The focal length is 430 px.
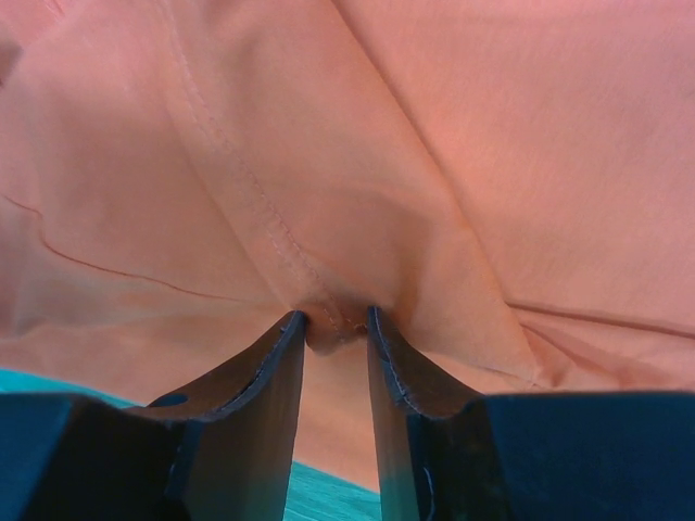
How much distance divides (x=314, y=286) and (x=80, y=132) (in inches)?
3.65

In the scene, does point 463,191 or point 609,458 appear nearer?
point 609,458

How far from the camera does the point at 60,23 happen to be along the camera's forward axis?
0.431 feet

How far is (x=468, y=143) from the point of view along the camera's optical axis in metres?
0.132

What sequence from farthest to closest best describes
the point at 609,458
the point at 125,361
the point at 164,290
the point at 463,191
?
the point at 125,361
the point at 164,290
the point at 463,191
the point at 609,458

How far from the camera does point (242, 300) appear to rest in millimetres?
157

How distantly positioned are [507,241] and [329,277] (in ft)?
0.197

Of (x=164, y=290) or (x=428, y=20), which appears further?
(x=164, y=290)

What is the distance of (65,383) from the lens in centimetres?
19.3

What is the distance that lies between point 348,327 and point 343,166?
2.24 inches

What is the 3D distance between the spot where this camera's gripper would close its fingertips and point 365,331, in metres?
0.013

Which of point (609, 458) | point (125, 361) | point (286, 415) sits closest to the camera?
point (609, 458)

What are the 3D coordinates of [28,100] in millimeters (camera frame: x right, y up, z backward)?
(-106, 54, -140)

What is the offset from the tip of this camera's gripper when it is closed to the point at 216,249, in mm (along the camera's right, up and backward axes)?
(-42, 24, -2)

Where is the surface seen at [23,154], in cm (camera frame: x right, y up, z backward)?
(-11.5, 3.9, -15.0)

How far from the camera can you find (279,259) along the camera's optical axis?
5.75 inches

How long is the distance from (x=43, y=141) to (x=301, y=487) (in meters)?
0.183

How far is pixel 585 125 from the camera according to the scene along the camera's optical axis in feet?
0.418

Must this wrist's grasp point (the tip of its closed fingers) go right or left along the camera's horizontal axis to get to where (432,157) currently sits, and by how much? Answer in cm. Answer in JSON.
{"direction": "right", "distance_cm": 3.1}

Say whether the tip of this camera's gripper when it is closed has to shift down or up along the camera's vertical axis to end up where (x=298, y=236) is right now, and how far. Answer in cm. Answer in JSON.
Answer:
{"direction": "up", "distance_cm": 2.8}

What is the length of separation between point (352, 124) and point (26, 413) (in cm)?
11.1

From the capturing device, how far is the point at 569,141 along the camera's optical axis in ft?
0.424

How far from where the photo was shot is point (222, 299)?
15.8 centimetres

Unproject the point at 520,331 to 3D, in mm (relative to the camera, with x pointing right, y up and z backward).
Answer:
(58, -23, -144)

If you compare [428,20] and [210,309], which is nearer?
[428,20]

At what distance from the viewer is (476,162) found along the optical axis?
13.3 centimetres
